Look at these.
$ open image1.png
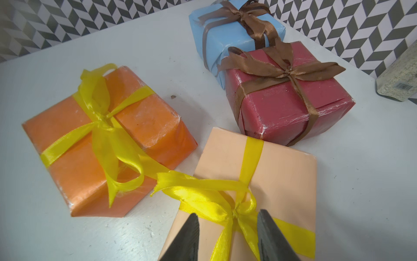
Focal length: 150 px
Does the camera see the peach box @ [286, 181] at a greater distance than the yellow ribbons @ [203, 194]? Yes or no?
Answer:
Yes
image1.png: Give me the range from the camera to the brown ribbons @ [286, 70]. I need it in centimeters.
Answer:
20.2
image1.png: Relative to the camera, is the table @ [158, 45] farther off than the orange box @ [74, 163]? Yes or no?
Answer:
Yes
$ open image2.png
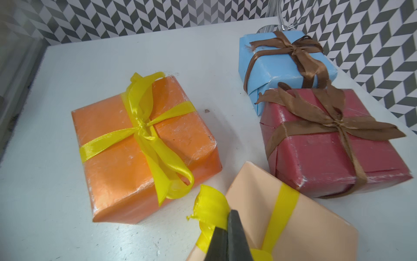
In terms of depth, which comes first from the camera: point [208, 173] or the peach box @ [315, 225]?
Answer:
peach box @ [315, 225]
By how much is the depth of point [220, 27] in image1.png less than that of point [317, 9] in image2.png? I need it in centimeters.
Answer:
15.6
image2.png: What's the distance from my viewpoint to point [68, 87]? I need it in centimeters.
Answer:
31.7
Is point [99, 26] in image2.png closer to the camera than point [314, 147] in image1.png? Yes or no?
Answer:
No
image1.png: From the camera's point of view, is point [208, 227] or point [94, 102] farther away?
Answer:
point [94, 102]
